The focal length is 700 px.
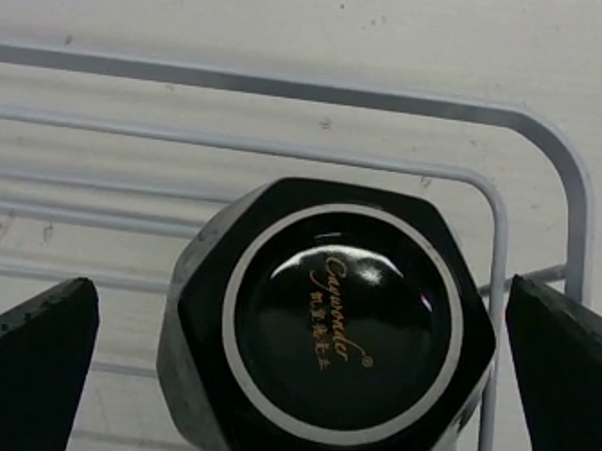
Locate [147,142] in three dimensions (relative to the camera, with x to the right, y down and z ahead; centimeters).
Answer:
(-5.8, -3.2, 27.0)

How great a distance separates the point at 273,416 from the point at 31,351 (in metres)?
0.044

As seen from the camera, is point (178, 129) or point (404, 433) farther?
point (178, 129)

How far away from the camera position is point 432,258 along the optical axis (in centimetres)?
13.6

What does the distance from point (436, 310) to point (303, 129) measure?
149 mm

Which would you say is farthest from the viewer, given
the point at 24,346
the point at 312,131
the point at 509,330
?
the point at 312,131

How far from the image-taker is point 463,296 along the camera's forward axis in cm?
13.7

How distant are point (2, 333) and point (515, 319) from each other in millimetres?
98

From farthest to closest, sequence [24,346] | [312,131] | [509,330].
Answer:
[312,131] > [509,330] > [24,346]

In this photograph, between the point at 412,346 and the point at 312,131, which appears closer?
the point at 412,346

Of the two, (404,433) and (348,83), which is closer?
(404,433)

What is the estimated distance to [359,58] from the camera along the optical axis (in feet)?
0.905

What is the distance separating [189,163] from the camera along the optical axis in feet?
0.880

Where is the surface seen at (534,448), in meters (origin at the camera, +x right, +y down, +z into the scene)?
(0.045, 0.043, 0.132)

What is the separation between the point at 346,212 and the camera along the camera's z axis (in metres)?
0.138

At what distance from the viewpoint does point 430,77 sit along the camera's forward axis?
0.898ft

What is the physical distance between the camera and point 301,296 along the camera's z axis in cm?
13.4

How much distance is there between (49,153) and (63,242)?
0.116 ft

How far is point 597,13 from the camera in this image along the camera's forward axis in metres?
0.279

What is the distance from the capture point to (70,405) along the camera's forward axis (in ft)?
0.463

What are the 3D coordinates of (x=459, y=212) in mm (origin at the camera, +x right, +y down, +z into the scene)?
(61, -5, 264)

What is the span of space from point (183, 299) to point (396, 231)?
0.043 metres
